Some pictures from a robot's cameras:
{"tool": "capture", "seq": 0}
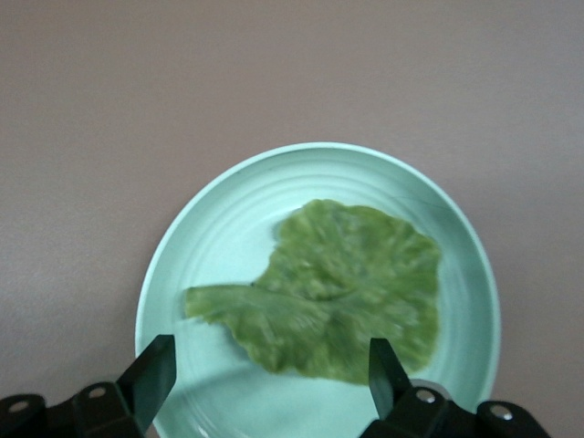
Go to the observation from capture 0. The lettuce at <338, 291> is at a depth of 201 mm.
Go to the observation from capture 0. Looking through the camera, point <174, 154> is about 205 mm away.
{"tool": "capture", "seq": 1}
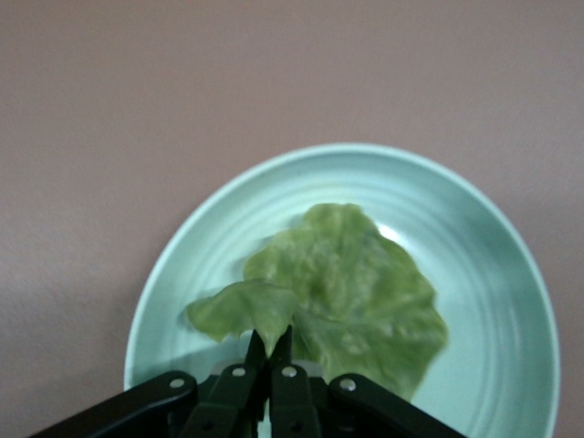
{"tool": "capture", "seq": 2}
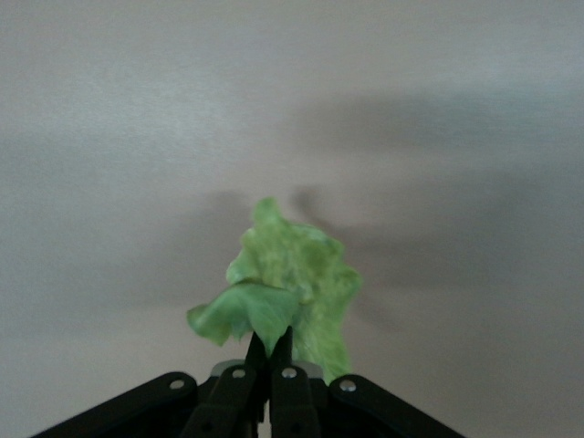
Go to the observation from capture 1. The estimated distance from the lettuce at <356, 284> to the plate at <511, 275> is 82 mm.
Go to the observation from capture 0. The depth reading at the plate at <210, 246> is 190 mm.
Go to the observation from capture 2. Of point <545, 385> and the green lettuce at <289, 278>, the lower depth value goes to the green lettuce at <289, 278>.
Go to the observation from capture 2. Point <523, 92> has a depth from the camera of 215 mm.
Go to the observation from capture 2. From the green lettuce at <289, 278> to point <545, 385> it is 246 mm.
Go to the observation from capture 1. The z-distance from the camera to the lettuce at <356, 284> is 161 mm.
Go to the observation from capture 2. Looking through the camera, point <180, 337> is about 267 mm away.
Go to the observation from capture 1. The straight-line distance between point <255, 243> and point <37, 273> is 99 mm.
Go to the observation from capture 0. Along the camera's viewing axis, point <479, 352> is 205 mm out.
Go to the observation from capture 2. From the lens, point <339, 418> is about 107 mm away.
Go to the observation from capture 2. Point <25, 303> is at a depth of 263 mm.
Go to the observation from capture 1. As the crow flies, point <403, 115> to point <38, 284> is 198 mm.
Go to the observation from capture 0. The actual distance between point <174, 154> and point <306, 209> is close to 83 mm.
